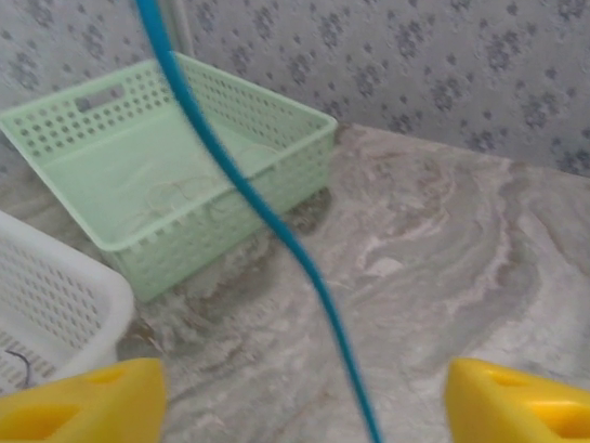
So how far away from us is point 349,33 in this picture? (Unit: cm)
About 59.2 cm.
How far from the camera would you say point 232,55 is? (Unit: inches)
Approximately 28.5 in.
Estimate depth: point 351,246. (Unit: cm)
It's about 41.3 cm away.
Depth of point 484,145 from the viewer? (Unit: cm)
About 58.5 cm.
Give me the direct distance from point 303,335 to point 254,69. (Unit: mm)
Roughly 516 mm in a straight line.
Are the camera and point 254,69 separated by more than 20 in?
Yes.
